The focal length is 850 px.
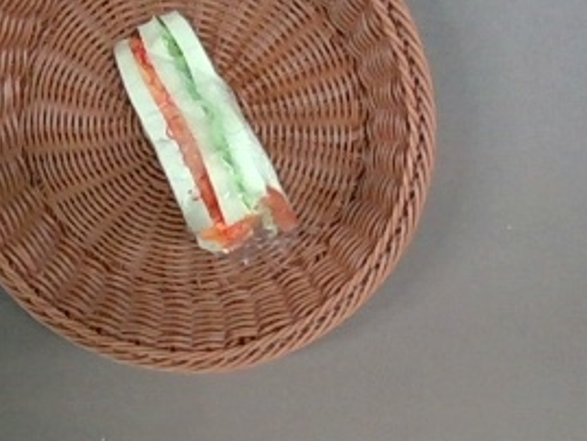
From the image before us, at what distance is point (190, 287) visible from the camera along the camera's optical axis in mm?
557

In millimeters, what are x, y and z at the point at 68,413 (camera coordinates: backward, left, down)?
(-597, 161, 138)

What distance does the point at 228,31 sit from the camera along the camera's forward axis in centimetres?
51.7

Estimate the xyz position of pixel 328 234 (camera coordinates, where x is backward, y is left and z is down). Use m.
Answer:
(-0.543, -0.022, 0.009)

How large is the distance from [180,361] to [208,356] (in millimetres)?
18

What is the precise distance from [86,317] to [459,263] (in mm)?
245

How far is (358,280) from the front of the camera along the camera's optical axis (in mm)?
511

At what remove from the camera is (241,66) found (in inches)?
20.53

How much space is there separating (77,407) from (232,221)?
9.45 inches

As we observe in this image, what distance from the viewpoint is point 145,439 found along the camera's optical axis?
0.600 meters

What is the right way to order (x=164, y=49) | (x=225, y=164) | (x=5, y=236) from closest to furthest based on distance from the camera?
(x=225, y=164) → (x=164, y=49) → (x=5, y=236)

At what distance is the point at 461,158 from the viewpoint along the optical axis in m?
0.545

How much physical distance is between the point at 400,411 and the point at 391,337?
5.6cm

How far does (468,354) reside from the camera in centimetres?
57.7

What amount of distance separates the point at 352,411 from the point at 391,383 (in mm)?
35

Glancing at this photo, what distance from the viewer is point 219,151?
45.0 centimetres

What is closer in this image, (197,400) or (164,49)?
(164,49)

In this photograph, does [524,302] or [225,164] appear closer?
[225,164]

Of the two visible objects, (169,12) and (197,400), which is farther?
(197,400)

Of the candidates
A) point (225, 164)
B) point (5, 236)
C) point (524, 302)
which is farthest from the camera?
point (524, 302)

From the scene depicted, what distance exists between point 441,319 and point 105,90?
0.266m

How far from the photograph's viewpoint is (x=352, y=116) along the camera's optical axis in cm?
52.7

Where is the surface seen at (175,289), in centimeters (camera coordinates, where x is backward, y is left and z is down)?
(-55.8, 7.8, 4.6)
